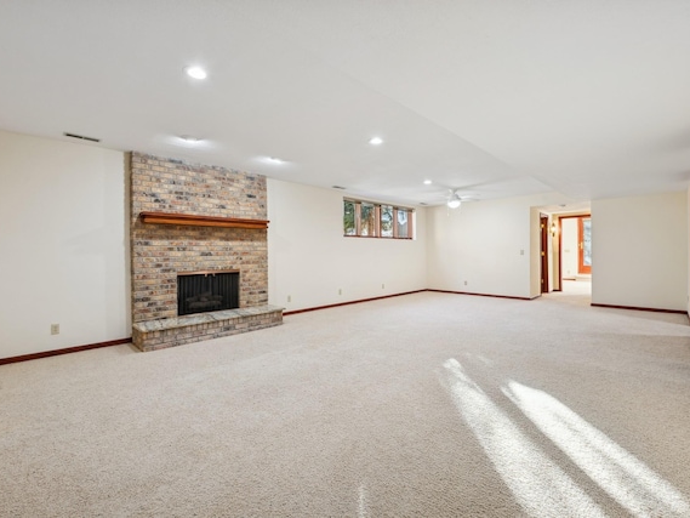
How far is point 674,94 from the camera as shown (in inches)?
97.7

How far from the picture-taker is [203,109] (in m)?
3.12

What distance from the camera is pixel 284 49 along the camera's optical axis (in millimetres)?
2193

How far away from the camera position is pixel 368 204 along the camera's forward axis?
838cm

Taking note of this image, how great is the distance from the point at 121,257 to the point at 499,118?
4563 mm

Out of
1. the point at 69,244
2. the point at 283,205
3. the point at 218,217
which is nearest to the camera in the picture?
the point at 69,244

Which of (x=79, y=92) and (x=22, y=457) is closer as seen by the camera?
(x=22, y=457)

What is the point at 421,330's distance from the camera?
5101mm

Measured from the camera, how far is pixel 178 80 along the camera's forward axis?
258cm

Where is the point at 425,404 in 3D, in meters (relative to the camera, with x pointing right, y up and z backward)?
(0.60, -1.09, -2.64)

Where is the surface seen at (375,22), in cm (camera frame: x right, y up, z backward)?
(14, 112, -166)

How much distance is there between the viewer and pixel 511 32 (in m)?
1.76

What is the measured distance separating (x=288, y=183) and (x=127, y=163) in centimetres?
264

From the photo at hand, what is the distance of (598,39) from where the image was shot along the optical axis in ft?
5.98

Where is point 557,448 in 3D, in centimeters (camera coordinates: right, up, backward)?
(123, -110, -208)

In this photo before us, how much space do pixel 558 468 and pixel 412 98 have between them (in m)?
2.39

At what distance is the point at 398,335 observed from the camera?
15.8ft

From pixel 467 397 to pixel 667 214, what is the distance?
6.53 meters

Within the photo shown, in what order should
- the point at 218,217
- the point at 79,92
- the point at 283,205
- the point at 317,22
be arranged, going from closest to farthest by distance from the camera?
the point at 317,22, the point at 79,92, the point at 218,217, the point at 283,205

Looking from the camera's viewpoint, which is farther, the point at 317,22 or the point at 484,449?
the point at 484,449

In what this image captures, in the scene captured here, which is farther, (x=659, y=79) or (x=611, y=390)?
(x=611, y=390)

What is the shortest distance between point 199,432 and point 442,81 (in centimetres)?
273

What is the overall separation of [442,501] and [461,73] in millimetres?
2306
